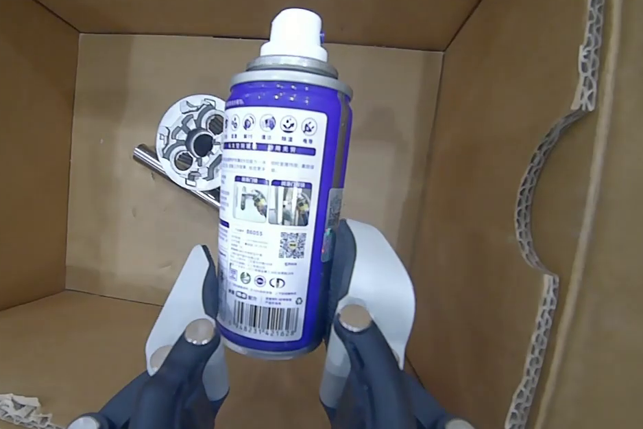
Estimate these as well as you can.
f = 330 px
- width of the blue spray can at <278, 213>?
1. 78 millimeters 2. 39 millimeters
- 2.
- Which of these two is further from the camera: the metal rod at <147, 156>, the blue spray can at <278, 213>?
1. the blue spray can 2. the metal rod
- 2.
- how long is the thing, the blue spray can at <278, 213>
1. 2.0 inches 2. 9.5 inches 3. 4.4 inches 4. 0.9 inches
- 3.
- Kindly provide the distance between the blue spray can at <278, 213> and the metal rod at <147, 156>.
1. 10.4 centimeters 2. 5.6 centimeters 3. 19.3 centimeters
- 3.
